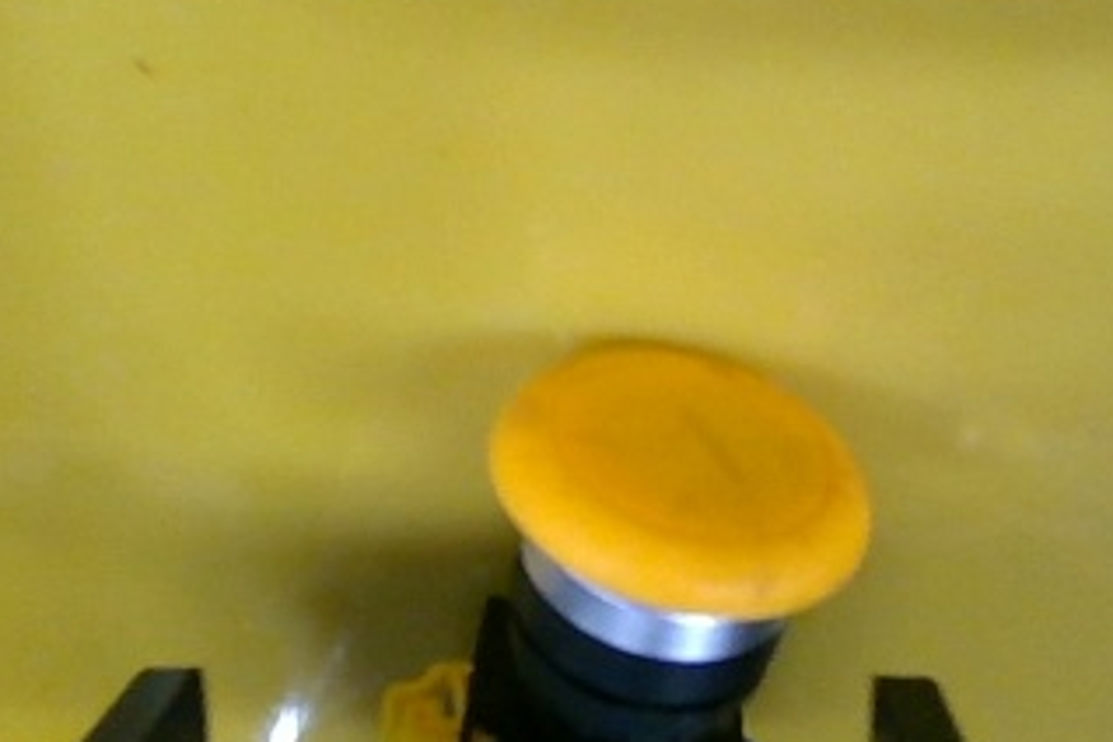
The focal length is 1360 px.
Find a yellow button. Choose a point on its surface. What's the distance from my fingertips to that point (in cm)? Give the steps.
Where the fingertips would meet: at (549, 726), depth ≈ 16.4 cm
Yellow button: at (673, 474), depth ≈ 13.6 cm
Ahead = object depth - fingertip depth = 13.6 - 16.4 = -2.8 cm
Right of the fingertips ≈ 1.4 cm
Down from the fingertips ≈ -3.6 cm
Total distance = sqrt(ahead^2 + right^2 + down^2) = sqrt((-2.8)^2 + 1.4^2 + (-3.6)^2) = 4.8 cm
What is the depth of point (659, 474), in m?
0.136
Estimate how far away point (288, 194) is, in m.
0.148
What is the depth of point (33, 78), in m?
0.143
